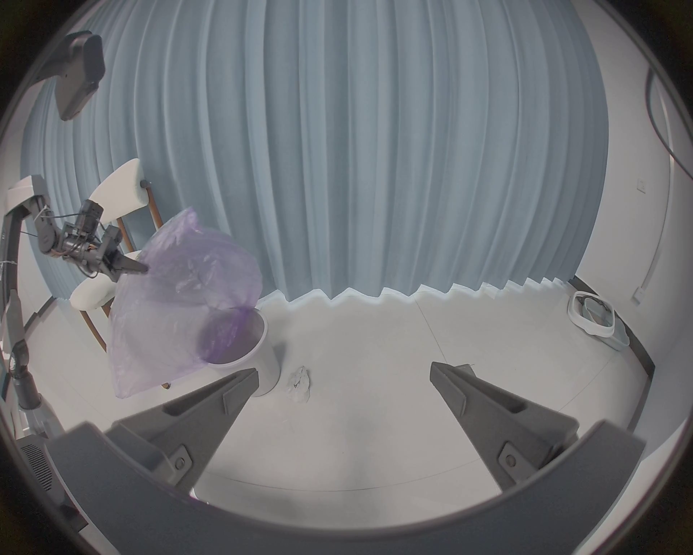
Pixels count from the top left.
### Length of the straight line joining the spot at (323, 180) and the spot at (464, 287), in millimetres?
About 950 mm, straight-line.

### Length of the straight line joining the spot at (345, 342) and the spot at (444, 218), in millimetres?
About 650 mm, straight-line.

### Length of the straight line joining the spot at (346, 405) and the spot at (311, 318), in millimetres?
About 418 mm, straight-line.

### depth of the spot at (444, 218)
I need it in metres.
About 0.70 m.

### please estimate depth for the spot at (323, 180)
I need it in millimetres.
607 mm, roughly.

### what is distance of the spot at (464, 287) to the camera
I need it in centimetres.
Looks like 99 cm.

